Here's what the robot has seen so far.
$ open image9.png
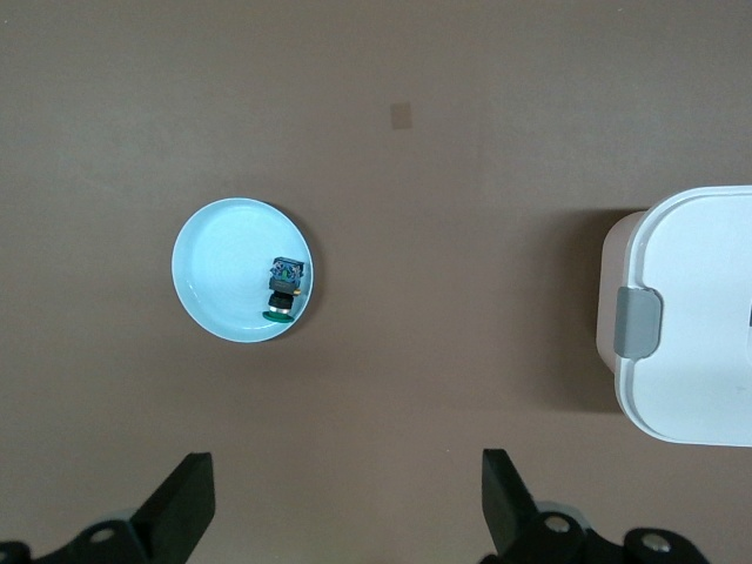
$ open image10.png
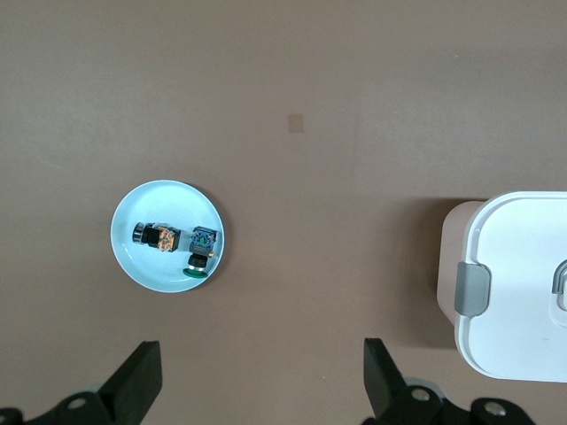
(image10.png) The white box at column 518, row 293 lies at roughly 41 cm from the camera.
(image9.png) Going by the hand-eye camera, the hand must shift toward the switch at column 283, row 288 up.
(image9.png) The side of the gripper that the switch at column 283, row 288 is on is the left.
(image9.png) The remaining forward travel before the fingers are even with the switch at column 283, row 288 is 40 cm.
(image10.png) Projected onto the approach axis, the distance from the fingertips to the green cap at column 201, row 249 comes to 37 cm.
